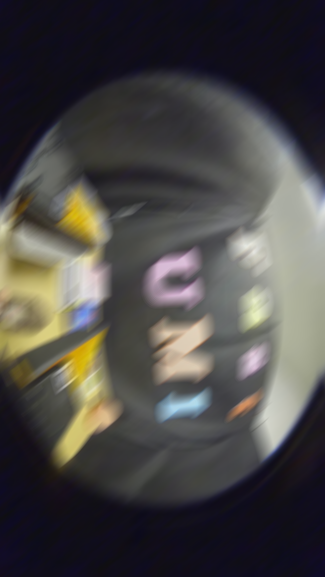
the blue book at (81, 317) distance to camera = 491 millimetres.
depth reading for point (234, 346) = 746 millimetres.
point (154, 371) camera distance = 766 millimetres.
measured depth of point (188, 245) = 853 millimetres.
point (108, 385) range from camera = 753 millimetres.
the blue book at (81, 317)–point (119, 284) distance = 396 millimetres.
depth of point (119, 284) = 851 millimetres.
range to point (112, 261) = 873 millimetres.
